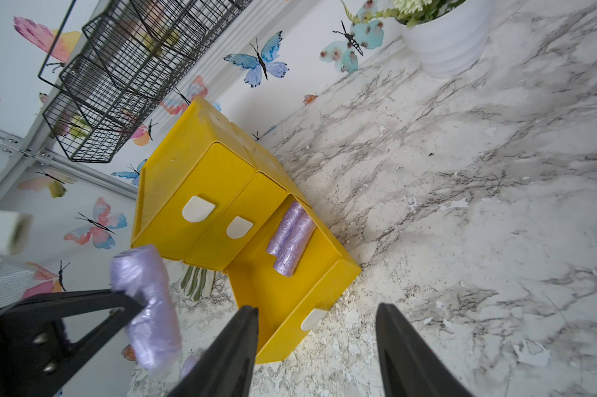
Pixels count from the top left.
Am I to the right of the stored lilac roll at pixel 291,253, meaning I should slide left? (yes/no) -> yes
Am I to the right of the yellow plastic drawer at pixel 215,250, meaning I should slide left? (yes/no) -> yes
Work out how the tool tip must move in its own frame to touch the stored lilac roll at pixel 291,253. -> left by 0.034 m, down by 0.182 m, forward by 0.245 m
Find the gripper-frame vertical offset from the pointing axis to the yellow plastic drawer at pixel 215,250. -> down by 0.170 m
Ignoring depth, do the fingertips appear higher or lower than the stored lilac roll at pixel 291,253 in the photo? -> lower
